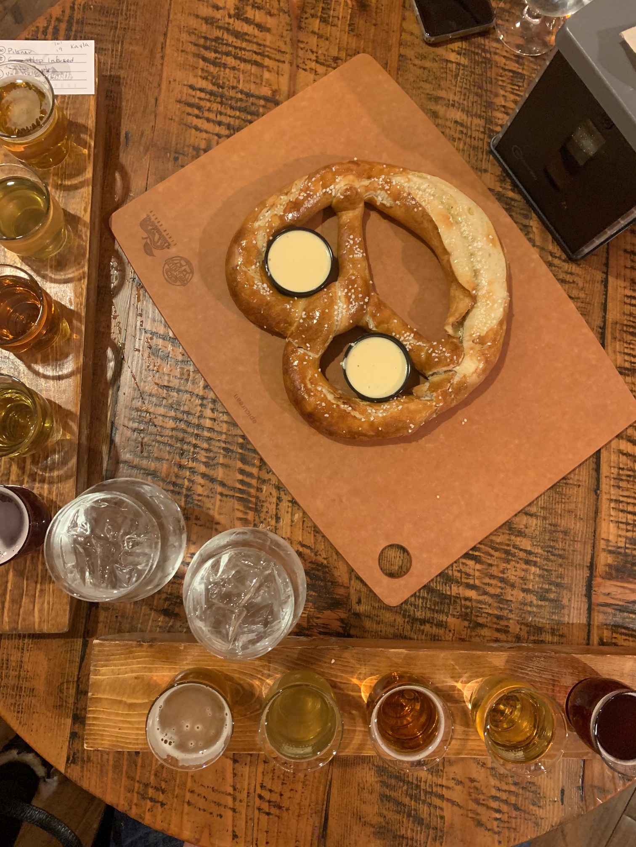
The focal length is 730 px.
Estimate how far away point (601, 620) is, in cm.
60.2
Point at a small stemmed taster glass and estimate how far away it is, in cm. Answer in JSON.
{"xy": [191, 720], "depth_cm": 54.4}
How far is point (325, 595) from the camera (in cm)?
59.4
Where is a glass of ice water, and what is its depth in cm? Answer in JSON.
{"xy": [115, 541], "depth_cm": 55.5}
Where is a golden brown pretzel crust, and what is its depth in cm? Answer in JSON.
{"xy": [360, 295], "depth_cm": 58.8}
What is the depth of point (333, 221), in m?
0.632
